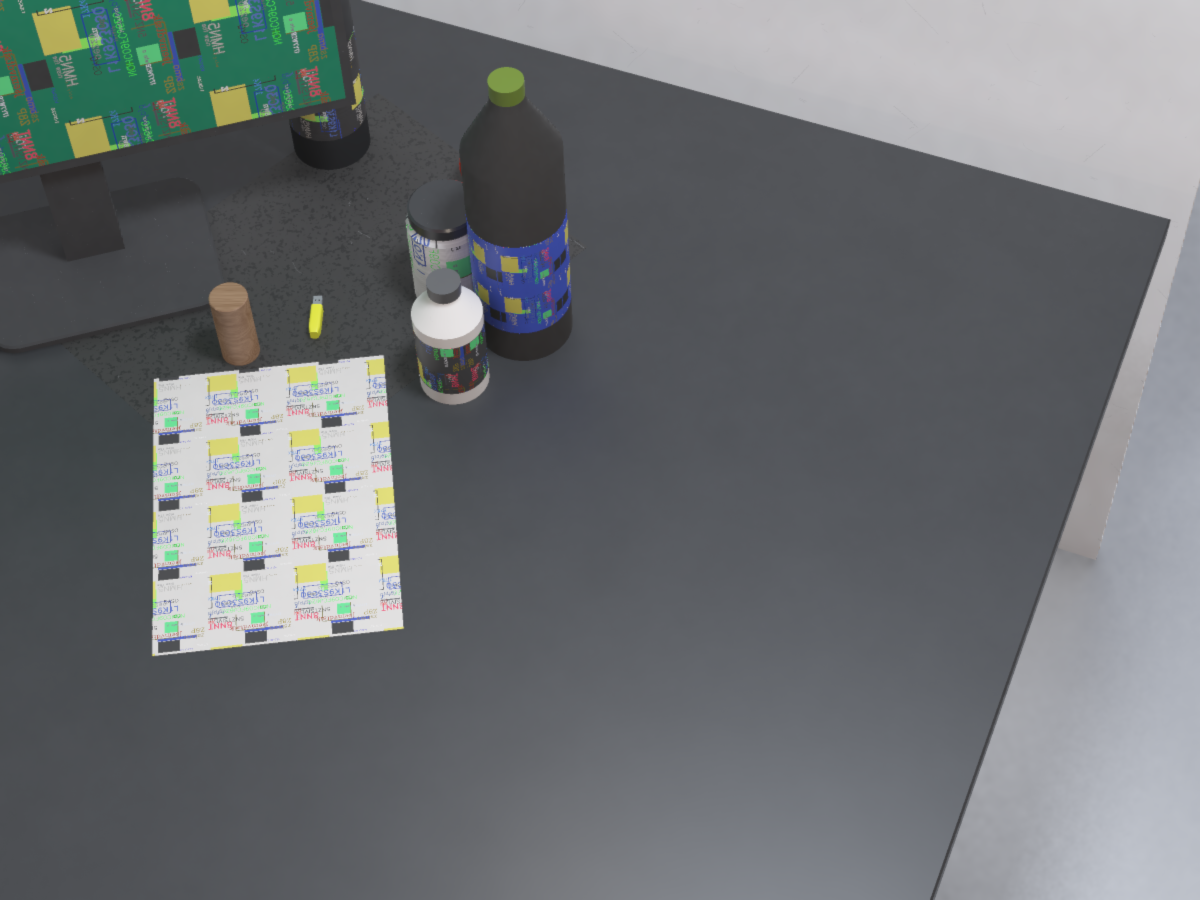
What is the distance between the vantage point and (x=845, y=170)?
2202mm

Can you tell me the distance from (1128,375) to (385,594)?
1.009 m

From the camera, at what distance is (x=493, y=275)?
6.504 feet

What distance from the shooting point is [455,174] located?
7.253ft

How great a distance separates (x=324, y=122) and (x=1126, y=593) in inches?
47.66

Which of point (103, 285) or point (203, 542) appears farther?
point (103, 285)

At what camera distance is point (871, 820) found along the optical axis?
1.785 m

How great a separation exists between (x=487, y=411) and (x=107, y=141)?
1.366ft

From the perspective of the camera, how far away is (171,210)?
2.178 m

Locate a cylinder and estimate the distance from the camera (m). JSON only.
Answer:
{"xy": [234, 323], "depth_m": 2.026}

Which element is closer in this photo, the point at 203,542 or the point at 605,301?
the point at 203,542

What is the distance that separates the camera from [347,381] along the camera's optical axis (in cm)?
206.0

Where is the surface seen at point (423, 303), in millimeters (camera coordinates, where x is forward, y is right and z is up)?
(1970, -154, 127)

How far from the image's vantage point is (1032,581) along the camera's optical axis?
1.915m

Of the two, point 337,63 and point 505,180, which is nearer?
point 505,180

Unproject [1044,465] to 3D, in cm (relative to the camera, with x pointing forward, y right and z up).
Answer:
(198.6, 39.0, -1.4)

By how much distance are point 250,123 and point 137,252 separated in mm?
186

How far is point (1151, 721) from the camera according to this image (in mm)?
2685
